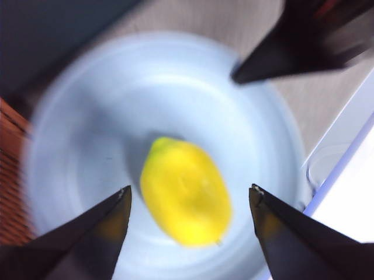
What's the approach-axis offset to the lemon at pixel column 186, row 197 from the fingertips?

7.4 cm

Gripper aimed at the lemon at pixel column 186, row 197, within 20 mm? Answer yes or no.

no

